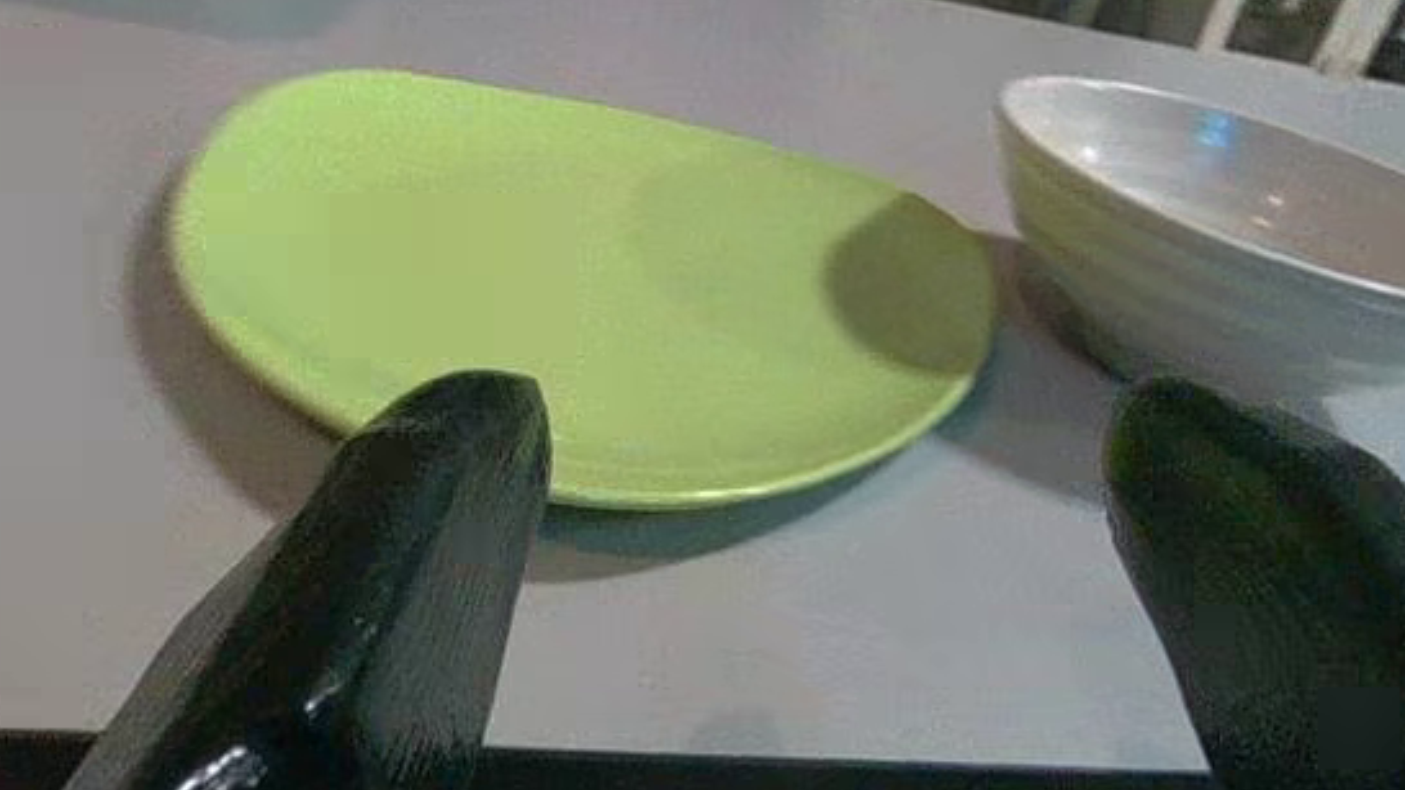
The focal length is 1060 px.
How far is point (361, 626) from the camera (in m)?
0.063
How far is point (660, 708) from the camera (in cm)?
17.3
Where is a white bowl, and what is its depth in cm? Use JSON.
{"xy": [1236, 253], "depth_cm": 24.0}
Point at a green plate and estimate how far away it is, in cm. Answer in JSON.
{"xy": [744, 317], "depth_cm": 28.6}
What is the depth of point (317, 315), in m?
0.241
